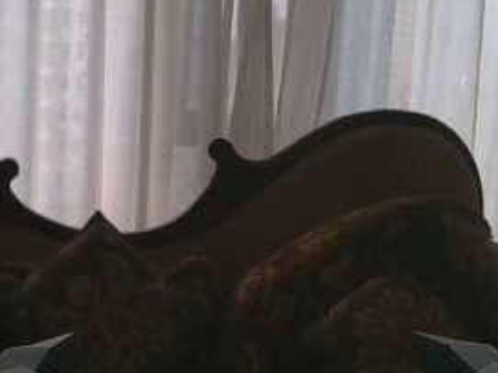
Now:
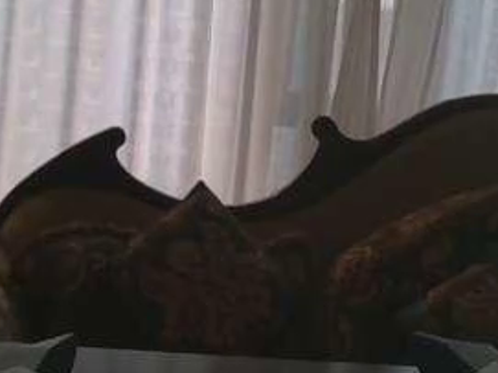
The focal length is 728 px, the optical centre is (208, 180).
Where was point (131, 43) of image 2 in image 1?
[23, 67]
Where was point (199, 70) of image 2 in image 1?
[94, 93]
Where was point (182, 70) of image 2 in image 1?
[77, 94]
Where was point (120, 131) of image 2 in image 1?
[13, 161]
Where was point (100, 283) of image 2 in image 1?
out of view
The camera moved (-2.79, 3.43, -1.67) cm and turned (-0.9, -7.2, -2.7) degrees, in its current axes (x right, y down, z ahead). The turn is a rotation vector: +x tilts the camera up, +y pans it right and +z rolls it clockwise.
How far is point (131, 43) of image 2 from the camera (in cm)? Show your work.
Match in image 1: (23, 67)
Lens distortion: small
Without the rotation = (23, 67) rotated by (0.9, 7.2, 2.7) degrees = (123, 52)
Parallax in y = 52 − 43 = 9 px, too small to triangulate
Estimated depth ≈ 246.7 cm
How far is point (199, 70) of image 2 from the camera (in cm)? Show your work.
Match in image 1: (94, 93)
Lens distortion: small
Without the rotation = (94, 93) rotated by (0.9, 7.2, 2.7) degrees = (191, 79)
Parallax in y = 79 − 70 = 9 px, too small to triangulate
Estimated depth ≈ 250.4 cm
